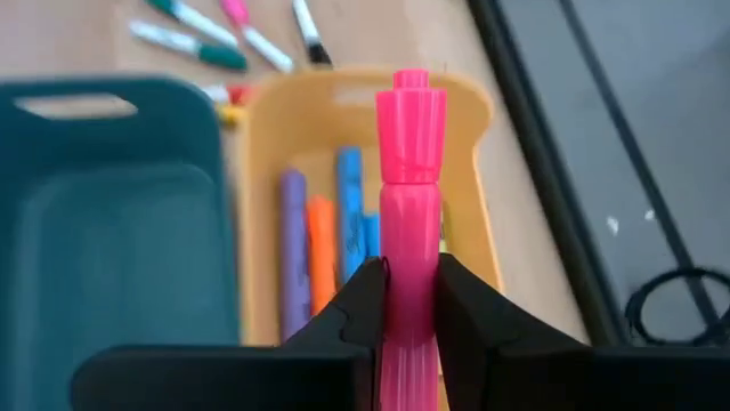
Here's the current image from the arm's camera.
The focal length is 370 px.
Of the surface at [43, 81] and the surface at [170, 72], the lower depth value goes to the surface at [43, 81].
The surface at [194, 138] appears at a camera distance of 8.7 in.
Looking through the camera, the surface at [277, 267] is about 9.1 in away.
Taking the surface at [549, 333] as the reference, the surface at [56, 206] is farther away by 6.5 in.
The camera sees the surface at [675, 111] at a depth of 62.4 in.
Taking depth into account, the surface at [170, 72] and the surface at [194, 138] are 3.5 in apart.
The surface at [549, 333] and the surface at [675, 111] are 81.0 in apart.
